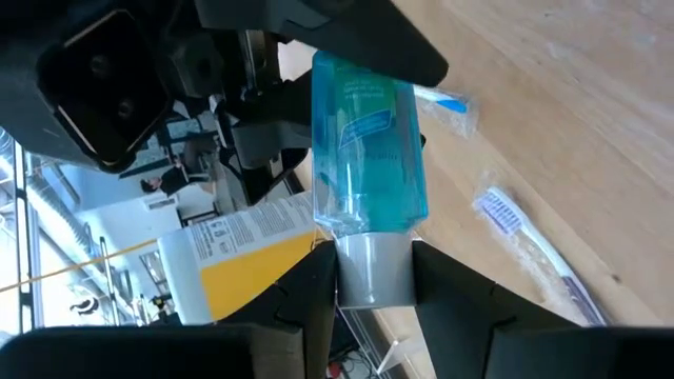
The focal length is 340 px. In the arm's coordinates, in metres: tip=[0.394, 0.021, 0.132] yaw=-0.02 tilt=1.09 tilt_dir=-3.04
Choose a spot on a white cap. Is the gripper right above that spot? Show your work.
White cap: pixel (375, 279)
Spot straight below the gripper: (604, 173)
Offset right in the picture ≈ 0.016 m (measured parallel to the ground, though from here the point appears left of the landing spot)
Offset up in the picture ≈ 0.004 m
Picture right, in the arm's axes = (cos(yaw), sin(yaw)) = (cos(-0.02), sin(-0.02)) = (1.000, -0.020)
Picture up, in the arm's axes = (-sin(yaw), cos(yaw)) = (0.020, 1.000)
Move = offset right × picture right + offset up × picture up = 0.016 × (1.000, -0.020) + 0.004 × (0.020, 1.000) = (0.016, 0.004) m
Target = tip + move = (0.394, 0.021) + (0.016, 0.004) = (0.410, 0.025) m
Length of the move = √(0.016² + 0.004²) = 0.016 m
Lined up (within 0.02 m)? 0.016 < 0.02, so yes
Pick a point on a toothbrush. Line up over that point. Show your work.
Toothbrush: pixel (495, 204)
Spot straight below the gripper: (604, 173)
Offset right in the picture ≈ -0.044 m
Offset up in the picture ≈ -0.035 m
Picture right, in the arm's axes = (cos(yaw), sin(yaw)) = (cos(-0.02), sin(-0.02)) = (1.000, -0.020)
Picture up, in the arm's axes = (-sin(yaw), cos(yaw)) = (0.020, 1.000)
Move = offset right × picture right + offset up × picture up = -0.044 × (1.000, -0.020) + (-0.035) × (0.020, 1.000) = (-0.045, -0.034) m
Target = tip + move = (0.394, 0.021) + (-0.045, -0.034) = (0.349, -0.013) m
Length of the move = √((-0.045)² + (-0.034)²) = 0.056 m
Already lined up (within 0.02 m)? 0.056 ≥ 0.02, so no
